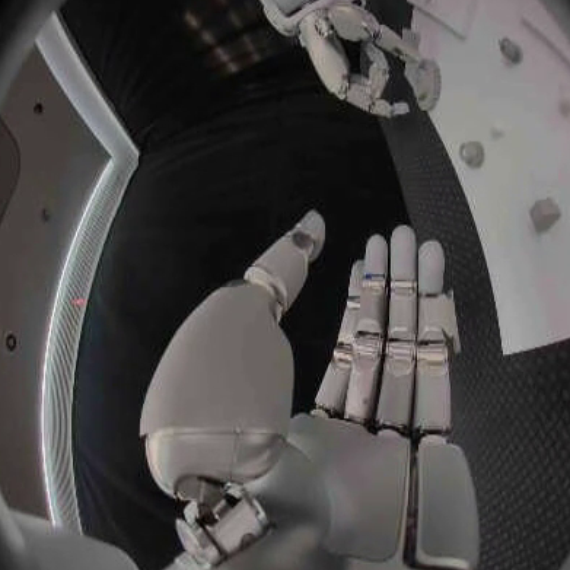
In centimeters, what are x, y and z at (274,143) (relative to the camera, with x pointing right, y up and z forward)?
(-6.4, 59.8, 95.8)

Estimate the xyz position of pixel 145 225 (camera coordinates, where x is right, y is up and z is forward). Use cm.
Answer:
(-87.3, 30.6, 105.6)

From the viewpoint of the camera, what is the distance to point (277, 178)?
85.6 centimetres

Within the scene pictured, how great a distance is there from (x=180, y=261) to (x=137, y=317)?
32.1cm

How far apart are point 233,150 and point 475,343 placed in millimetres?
1234

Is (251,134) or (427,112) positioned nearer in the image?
(427,112)

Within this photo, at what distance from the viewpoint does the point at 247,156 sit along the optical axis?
3.246ft

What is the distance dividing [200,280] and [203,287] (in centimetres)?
3.7

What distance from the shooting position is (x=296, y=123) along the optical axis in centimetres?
97.3

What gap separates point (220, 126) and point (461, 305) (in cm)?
151.2

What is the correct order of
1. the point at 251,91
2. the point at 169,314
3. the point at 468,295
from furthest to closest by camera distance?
the point at 251,91 > the point at 169,314 > the point at 468,295

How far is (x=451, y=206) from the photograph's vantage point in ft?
0.653

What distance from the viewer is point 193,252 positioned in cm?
86.1

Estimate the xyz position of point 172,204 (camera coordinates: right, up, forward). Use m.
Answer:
(-0.656, 0.378, 1.032)

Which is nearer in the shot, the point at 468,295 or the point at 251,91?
the point at 468,295

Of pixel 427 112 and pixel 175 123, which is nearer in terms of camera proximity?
pixel 427 112

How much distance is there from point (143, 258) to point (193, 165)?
0.545m

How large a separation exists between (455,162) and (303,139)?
865 millimetres

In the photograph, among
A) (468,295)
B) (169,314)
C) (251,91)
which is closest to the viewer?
(468,295)

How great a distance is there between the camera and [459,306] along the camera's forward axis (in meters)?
0.192

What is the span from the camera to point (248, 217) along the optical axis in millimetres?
836

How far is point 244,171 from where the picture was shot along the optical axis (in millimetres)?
955

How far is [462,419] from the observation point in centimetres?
16.3
